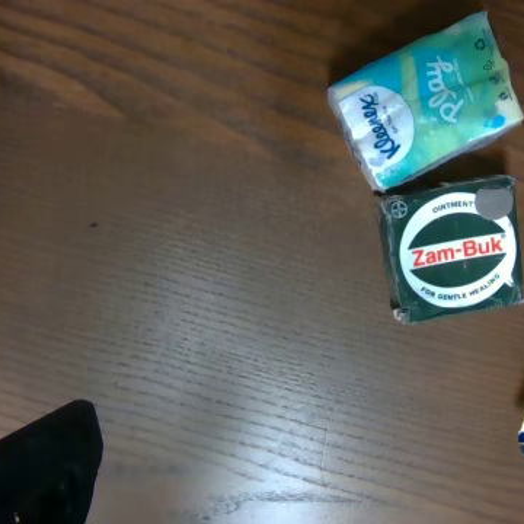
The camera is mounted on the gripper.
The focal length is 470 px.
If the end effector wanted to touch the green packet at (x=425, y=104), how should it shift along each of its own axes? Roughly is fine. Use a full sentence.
In the gripper frame, the offset from the fingertips to the green packet at (x=425, y=104) is 4 centimetres right, 4 centimetres up and 14 centimetres forward.

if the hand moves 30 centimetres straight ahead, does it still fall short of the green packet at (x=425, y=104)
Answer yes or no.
no

